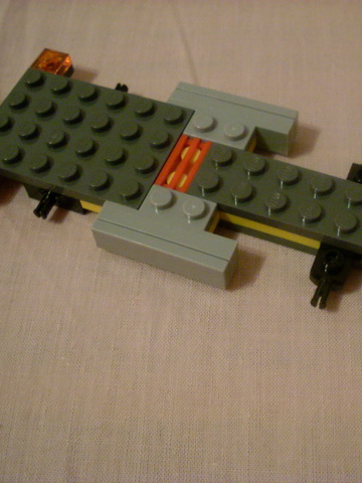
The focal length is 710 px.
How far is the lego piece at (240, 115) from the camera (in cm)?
17.6
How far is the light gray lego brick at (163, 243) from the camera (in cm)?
16.0
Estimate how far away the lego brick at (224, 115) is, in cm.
17.6
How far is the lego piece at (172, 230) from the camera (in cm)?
16.0
